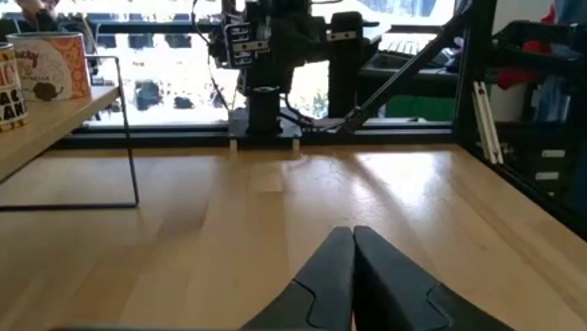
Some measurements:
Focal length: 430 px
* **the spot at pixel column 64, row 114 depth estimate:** 37.6 centimeters.
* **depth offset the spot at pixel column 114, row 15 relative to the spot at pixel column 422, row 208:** 250.6 centimeters.
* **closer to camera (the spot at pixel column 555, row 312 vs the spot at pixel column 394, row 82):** The spot at pixel column 555, row 312.
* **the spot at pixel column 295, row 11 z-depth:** 58.8 centimeters.
